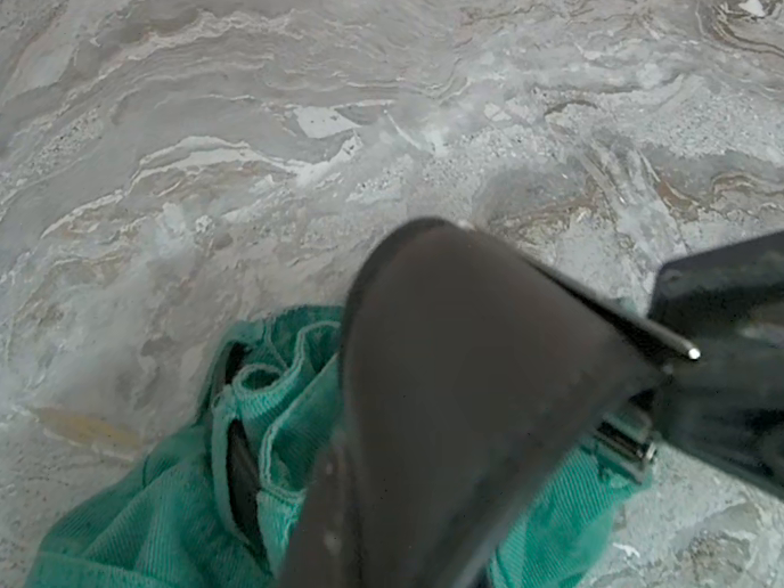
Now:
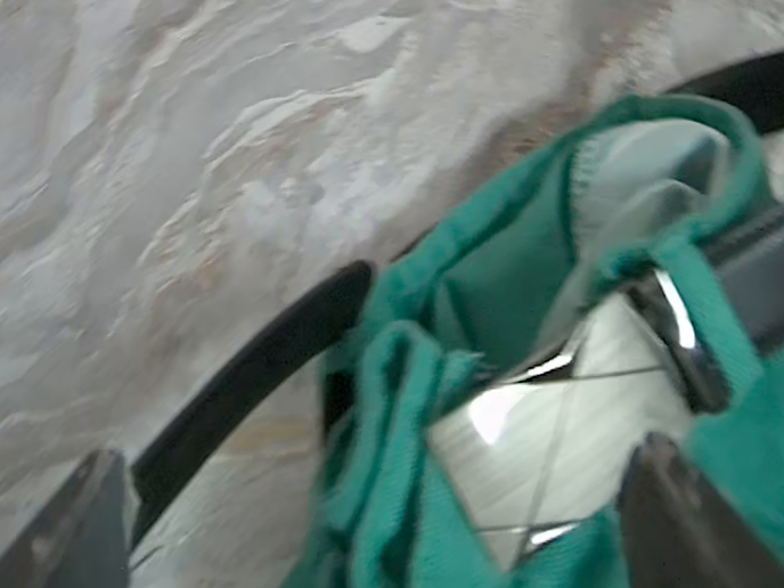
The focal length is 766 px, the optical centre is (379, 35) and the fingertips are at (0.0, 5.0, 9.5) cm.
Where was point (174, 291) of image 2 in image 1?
[70, 270]
